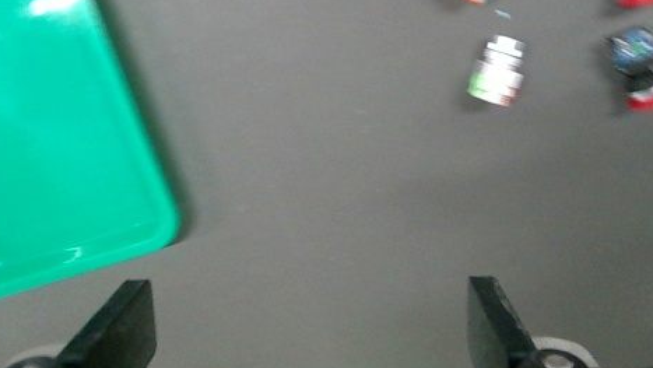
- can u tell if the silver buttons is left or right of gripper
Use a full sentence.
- To grasp the silver buttons, the jaws have to slide right.
